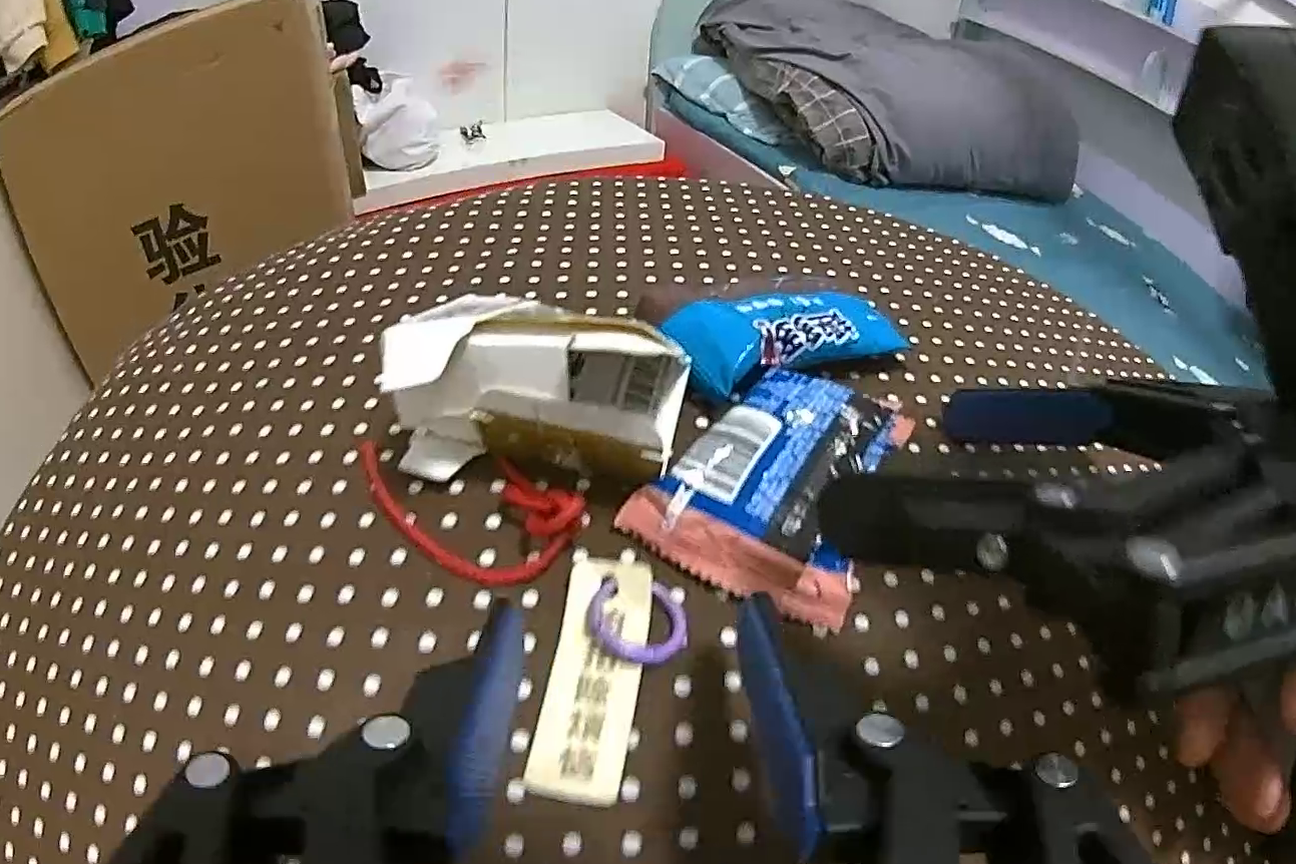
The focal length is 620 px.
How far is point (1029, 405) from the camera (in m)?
0.166
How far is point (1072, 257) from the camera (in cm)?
101.1
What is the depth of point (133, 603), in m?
0.131
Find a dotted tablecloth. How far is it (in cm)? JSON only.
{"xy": [223, 591], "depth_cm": 13.8}
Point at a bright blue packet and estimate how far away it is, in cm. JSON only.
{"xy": [784, 341], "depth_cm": 19.0}
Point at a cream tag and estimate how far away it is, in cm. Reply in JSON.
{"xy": [588, 692], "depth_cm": 12.9}
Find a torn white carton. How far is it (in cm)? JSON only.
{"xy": [543, 391], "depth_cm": 14.0}
